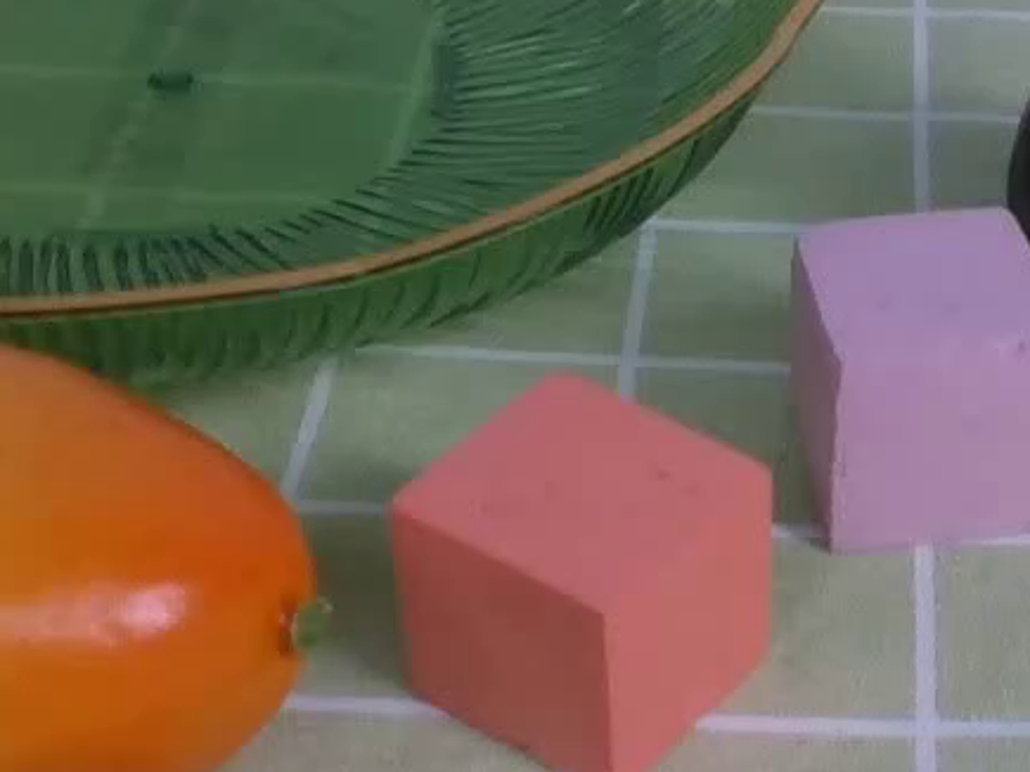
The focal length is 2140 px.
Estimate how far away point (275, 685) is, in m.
0.254
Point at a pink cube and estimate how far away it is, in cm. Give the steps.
Pixel: (929, 316)
Opposite edges: (921, 213), (947, 543)
Size in pixels = √((947 - 921)² + (543 - 213)²) = 331 px
True size ≈ 4.8 cm
Depth = focal length · true size / size in pixels = 2140 · 4.8 / 331 = 31.0 cm
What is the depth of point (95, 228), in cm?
37.1
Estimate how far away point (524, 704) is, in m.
0.279
